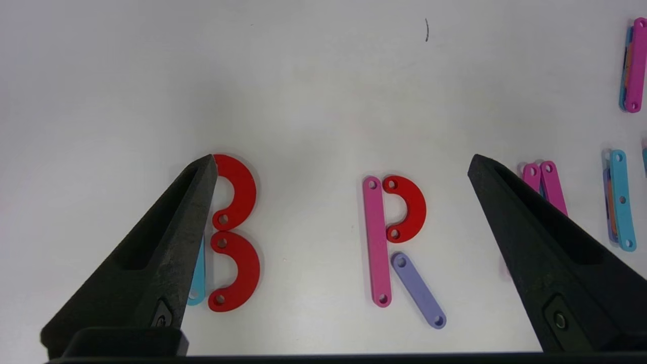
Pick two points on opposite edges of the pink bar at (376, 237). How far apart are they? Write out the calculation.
True size ≈ 13.2 cm
Endpoints: (371, 175), (382, 306)
Size in pixels = √((382 - 371)² + (306 - 175)²) = 131 px
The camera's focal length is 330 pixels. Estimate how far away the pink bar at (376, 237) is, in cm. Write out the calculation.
Distance from the camera = focal length × true size / size in pixels = 330 × 13.2 / 131 = 33.3 cm
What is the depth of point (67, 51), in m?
0.306
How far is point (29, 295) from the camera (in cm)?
27.6
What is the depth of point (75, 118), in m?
0.300
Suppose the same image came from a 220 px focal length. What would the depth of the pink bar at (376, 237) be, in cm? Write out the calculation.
Distance from the camera = focal length × true size / size in pixels = 220 × 13.2 / 131 = 22.2 cm
